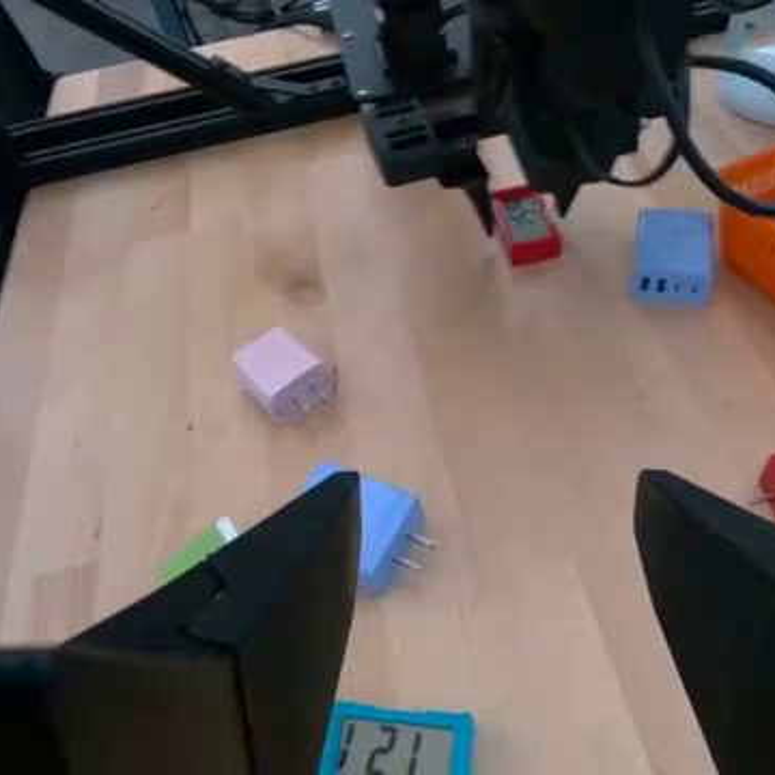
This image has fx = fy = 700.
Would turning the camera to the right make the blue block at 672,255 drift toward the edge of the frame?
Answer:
No.
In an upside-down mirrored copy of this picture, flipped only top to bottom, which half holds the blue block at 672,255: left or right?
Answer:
Right.
